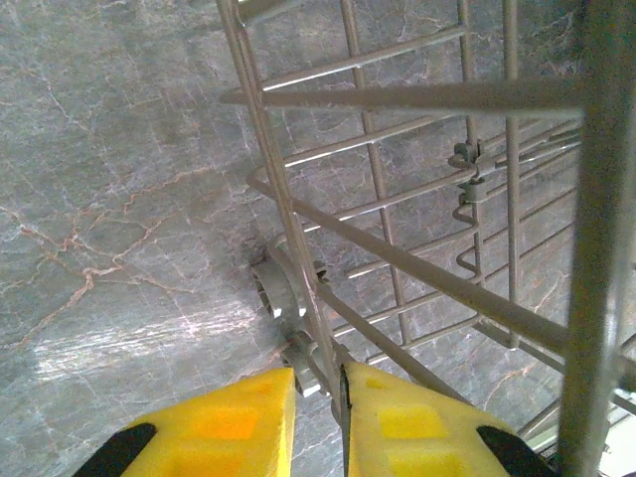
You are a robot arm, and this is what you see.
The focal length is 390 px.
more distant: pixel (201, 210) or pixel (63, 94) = pixel (201, 210)
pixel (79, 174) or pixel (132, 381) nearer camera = pixel (79, 174)
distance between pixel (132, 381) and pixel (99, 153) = 10.6 centimetres
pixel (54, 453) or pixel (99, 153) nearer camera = pixel (99, 153)
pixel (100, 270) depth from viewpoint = 16.5 centimetres
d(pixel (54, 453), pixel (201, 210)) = 13.0 centimetres
